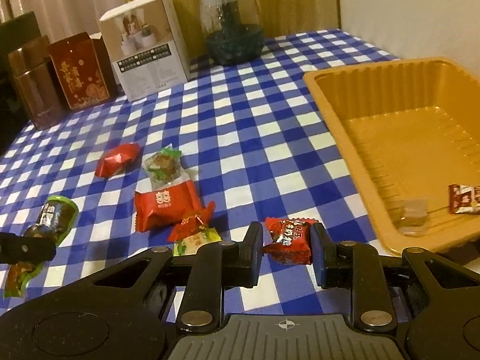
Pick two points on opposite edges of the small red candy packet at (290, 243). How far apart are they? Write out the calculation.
True size ≈ 2.1 cm
Endpoints: (290, 264), (291, 218)
Size in pixels = √((291 − 290)² + (264 − 218)²) = 46 px
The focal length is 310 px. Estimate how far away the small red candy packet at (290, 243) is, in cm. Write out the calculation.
Distance from the camera = focal length × true size / size in pixels = 310 × 2.1 / 46 = 14.2 cm
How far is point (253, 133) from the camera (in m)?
0.396
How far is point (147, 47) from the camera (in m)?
0.509
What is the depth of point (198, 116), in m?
0.457
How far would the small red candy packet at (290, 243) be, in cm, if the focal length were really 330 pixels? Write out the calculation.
Distance from the camera = focal length × true size / size in pixels = 330 × 2.1 / 46 = 15.1 cm
